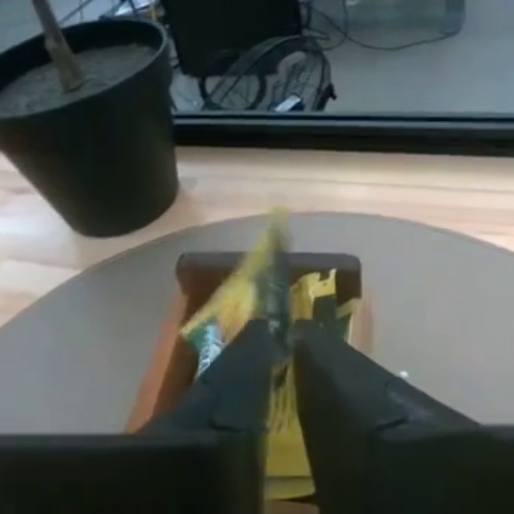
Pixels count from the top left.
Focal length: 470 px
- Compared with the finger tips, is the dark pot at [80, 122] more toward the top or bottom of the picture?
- Top
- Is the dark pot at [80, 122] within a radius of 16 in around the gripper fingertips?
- Yes
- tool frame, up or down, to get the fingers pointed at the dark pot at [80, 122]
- Up
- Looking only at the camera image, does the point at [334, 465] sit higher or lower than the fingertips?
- Lower
